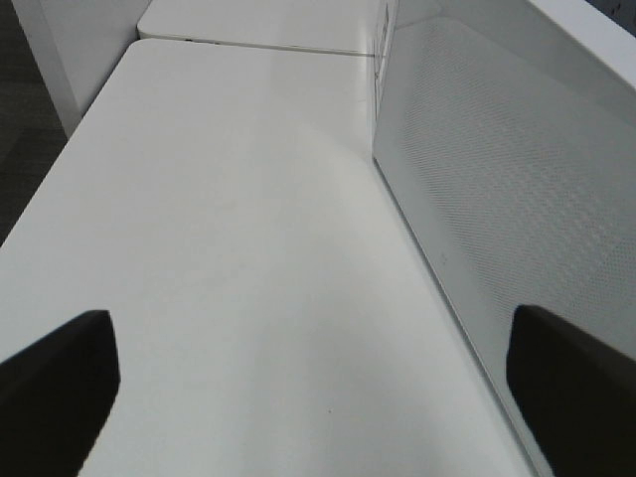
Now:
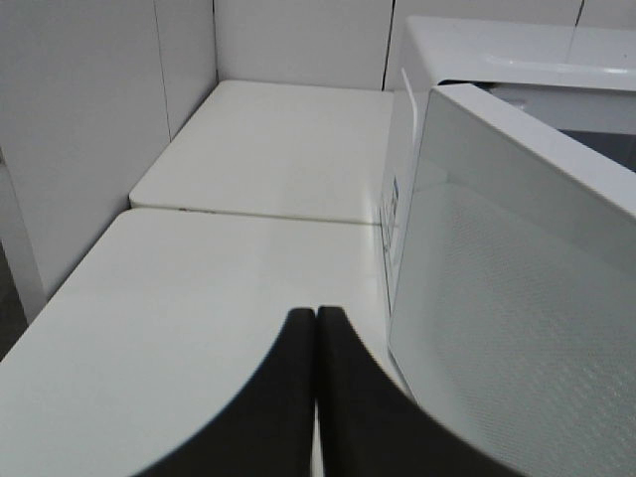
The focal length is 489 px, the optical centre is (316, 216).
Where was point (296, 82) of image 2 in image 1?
out of view
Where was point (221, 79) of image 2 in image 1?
out of view
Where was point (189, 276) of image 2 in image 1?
[202, 99]
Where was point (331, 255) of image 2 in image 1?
[327, 83]
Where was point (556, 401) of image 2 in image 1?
[484, 160]
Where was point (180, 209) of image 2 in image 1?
[186, 39]
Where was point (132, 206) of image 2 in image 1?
[141, 36]
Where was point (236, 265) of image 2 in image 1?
[242, 91]
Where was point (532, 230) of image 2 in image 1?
[480, 30]
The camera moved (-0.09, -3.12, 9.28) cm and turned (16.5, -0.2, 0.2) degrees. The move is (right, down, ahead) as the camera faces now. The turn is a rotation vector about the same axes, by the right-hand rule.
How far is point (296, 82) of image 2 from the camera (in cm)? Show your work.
Match in image 1: out of view, so can't triangulate
Depth by eye ≈ 113.4 cm
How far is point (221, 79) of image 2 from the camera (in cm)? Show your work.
Match in image 1: out of view, so can't triangulate
Depth by eye ≈ 115.0 cm
